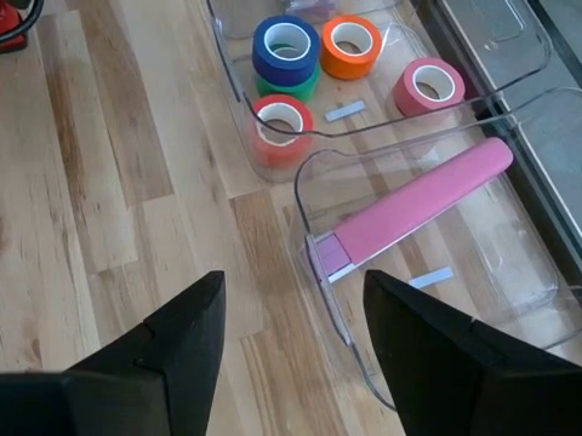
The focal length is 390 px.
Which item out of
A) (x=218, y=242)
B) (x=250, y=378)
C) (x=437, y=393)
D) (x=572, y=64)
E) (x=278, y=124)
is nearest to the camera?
(x=437, y=393)

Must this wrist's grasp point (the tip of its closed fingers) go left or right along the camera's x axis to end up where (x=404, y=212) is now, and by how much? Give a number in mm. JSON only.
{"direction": "right", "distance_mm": 81}

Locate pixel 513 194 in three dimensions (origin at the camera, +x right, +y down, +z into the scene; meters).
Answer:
(0.216, -0.023, 0.402)

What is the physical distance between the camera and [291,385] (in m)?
0.313

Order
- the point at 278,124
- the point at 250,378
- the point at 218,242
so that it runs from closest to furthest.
the point at 250,378 → the point at 218,242 → the point at 278,124

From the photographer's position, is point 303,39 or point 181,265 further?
point 303,39

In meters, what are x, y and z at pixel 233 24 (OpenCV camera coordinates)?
(-0.062, -0.207, 0.419)

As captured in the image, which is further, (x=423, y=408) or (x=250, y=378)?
(x=250, y=378)

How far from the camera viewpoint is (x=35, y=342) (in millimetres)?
291

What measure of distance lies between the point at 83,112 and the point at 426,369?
0.381 m

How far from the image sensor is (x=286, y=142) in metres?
0.359

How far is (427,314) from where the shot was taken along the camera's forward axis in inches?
3.15

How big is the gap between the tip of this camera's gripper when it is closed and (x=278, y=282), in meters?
0.232

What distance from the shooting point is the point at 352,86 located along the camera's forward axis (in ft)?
1.363

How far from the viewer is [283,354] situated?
0.320m

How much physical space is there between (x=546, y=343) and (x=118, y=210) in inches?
15.38

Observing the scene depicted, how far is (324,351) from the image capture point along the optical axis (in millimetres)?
326

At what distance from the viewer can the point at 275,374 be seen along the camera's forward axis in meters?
0.314

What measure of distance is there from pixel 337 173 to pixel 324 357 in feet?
0.548

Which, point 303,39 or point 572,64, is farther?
point 572,64

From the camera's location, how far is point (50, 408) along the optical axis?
35 mm

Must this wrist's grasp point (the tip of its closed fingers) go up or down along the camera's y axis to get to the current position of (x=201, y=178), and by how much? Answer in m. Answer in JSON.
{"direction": "up", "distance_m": 0.055}

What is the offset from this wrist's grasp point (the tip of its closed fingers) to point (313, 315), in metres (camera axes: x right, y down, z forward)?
(0.016, 0.063, 0.224)

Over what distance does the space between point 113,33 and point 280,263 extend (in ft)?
0.956

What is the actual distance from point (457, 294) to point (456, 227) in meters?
0.064

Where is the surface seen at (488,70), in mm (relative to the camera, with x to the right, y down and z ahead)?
(199, -150, 415)

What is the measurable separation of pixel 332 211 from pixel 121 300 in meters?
0.198
